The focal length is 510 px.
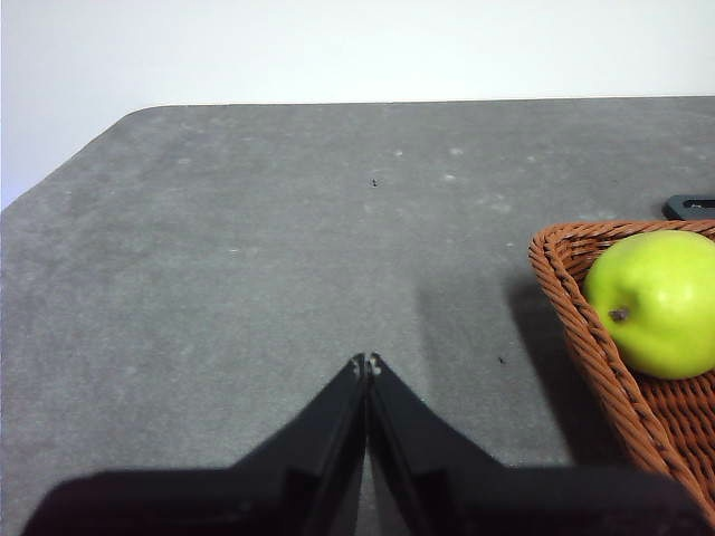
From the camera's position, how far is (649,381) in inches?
10.29

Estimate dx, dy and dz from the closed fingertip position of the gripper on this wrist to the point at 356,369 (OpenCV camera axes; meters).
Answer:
(-0.003, -0.006, -0.003)

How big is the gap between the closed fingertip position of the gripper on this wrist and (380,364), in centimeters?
0.7

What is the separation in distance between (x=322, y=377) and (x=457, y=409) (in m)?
0.077

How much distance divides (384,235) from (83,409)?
0.247 meters

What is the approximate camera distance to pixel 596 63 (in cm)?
71.3

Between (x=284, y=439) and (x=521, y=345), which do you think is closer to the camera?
(x=284, y=439)

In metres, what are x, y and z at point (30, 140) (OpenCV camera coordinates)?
(-0.494, -0.190, 0.750)

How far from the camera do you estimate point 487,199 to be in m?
0.474

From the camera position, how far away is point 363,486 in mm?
233

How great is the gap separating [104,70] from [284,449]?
77.1cm

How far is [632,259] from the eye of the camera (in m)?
0.243

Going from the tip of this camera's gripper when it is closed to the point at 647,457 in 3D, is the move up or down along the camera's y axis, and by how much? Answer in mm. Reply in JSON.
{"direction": "down", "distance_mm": 33}

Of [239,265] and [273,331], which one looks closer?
[273,331]

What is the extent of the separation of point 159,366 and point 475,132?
1.543 feet

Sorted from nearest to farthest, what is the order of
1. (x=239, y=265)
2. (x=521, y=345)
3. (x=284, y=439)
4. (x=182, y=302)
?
(x=284, y=439)
(x=521, y=345)
(x=182, y=302)
(x=239, y=265)

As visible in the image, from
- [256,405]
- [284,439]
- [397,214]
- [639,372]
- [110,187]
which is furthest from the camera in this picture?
[110,187]

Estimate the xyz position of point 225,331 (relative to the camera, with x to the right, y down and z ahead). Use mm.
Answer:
(-90, 40, 325)

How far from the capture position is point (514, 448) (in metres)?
0.249

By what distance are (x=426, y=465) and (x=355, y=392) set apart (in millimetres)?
32

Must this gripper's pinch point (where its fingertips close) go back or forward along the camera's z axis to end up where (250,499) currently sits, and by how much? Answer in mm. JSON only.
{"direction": "back", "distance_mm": 70}

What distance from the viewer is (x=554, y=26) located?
0.686m

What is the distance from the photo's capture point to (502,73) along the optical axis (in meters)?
0.718

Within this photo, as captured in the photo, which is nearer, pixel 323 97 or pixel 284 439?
pixel 284 439

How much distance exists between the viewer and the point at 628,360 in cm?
24.3

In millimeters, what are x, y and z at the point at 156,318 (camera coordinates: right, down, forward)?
(-138, 33, 336)

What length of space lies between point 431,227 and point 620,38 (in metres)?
0.482
